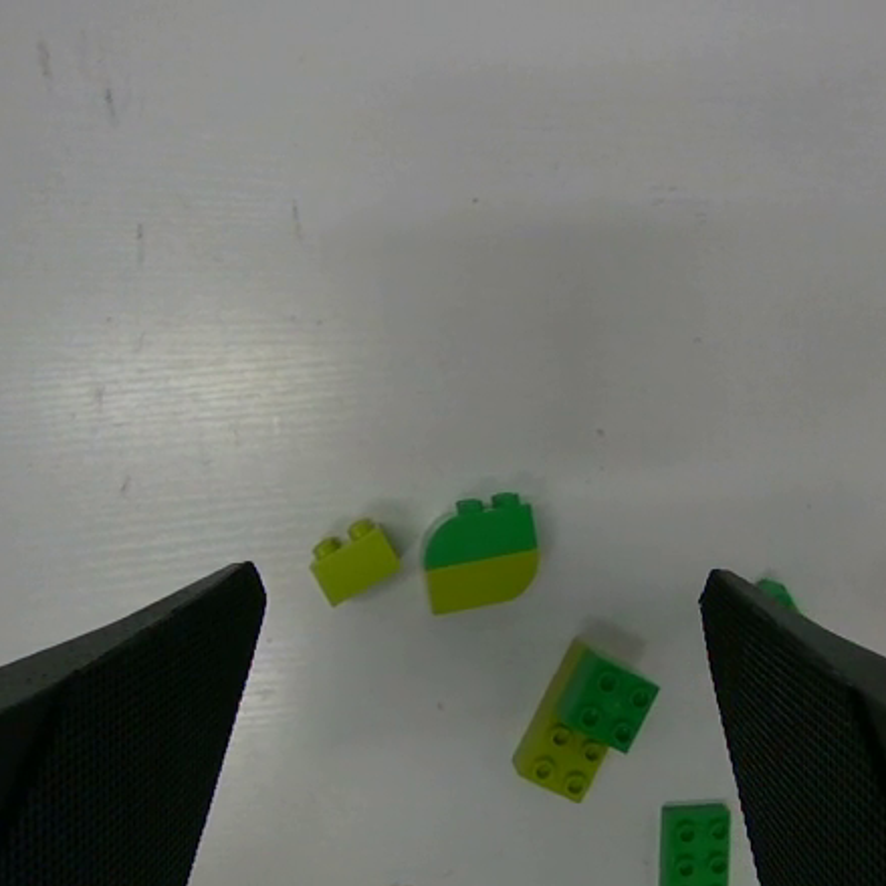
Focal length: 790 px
Ignore everything else; how wide is the yellow-green lego at pixel column 348, row 570? Use millimeters.
Answer: 22 millimeters.
How far is the dark green lego at pixel column 695, row 828 from where the picture was taken? Use millimeters.
Answer: 364 millimeters.
How long is the yellow-green lego at pixel column 348, row 570 from one end to the other? Use millimeters.
Answer: 32 millimeters.
Distance of the yellow-green lego at pixel column 348, row 570 from the lens? Use millimeters.
Answer: 315 millimeters.
